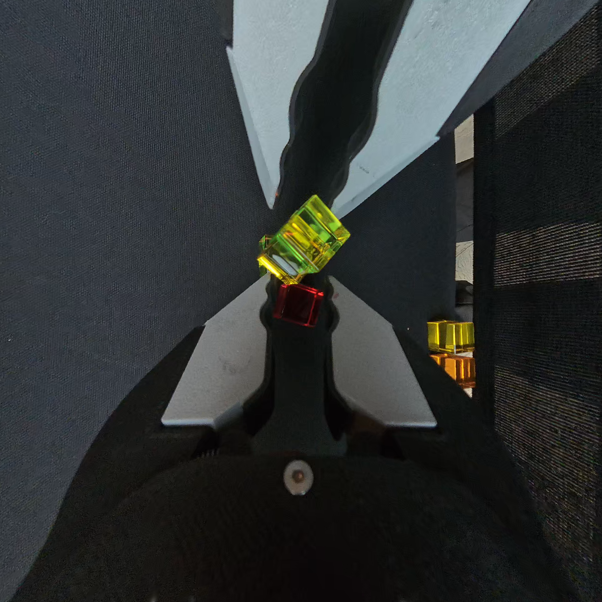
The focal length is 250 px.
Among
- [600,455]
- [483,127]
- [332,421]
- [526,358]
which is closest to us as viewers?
[332,421]

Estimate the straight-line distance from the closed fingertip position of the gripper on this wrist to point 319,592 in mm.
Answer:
129

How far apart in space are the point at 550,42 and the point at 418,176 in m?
0.163

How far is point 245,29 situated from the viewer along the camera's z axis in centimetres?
7.0

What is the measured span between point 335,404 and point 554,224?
17.9cm

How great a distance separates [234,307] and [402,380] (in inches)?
2.68

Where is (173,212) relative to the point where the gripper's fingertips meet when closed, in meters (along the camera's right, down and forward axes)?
(-0.078, -0.039, 0.002)

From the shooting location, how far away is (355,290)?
197mm

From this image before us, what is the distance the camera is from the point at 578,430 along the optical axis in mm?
137

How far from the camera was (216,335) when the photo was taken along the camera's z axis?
0.296 feet

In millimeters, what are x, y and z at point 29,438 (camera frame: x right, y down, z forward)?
(-144, 73, 134)

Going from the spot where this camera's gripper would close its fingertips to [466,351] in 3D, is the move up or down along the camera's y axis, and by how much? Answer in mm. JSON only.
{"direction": "down", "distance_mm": 56}

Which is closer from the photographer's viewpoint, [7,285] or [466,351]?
[7,285]

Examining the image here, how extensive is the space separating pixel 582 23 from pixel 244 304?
24.0 centimetres

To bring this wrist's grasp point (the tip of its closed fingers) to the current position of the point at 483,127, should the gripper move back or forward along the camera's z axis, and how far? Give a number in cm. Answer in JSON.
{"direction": "forward", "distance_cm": 5.3}

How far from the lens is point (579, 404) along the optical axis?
13.7cm

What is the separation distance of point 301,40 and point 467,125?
27.6 centimetres

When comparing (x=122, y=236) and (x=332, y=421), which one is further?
(x=122, y=236)

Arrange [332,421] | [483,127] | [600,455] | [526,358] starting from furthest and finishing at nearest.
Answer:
[483,127]
[526,358]
[600,455]
[332,421]

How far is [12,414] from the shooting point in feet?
0.435

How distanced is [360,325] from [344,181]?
2.37 inches

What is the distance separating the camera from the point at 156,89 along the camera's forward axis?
0.149 m

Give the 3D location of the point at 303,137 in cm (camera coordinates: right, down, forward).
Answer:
(0.2, -11.4, 17.6)

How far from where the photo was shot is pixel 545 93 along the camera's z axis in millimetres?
158

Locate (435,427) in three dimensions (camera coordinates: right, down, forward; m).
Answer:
(0.033, 0.031, 0.062)

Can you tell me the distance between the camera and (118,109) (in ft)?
0.472

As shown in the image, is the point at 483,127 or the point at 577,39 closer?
the point at 577,39
